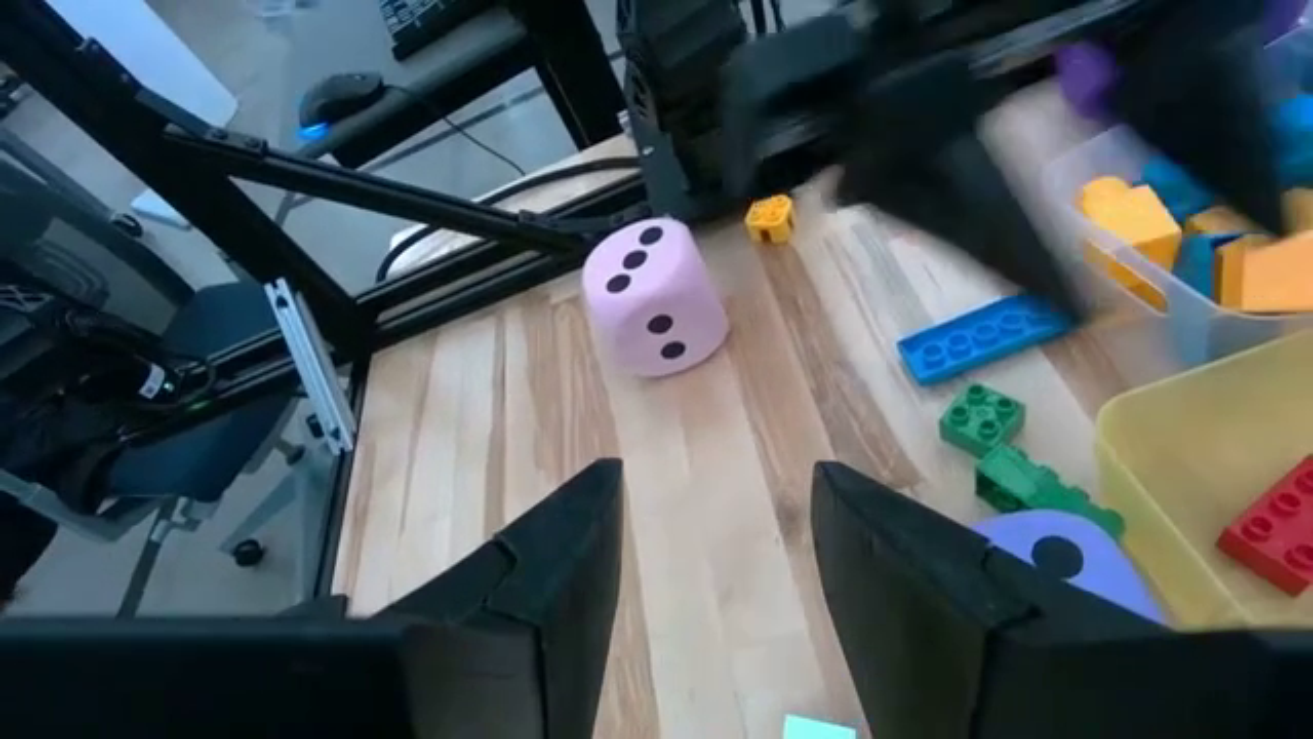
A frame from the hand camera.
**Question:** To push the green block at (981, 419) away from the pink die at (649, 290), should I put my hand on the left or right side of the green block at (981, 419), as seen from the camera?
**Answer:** left

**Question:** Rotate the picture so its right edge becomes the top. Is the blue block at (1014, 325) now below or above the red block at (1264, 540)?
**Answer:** below

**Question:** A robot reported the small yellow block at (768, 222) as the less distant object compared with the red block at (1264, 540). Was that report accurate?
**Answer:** no

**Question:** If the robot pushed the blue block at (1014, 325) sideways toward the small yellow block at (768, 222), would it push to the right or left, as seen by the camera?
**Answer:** left

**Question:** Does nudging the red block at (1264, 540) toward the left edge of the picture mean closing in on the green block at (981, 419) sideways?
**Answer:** yes

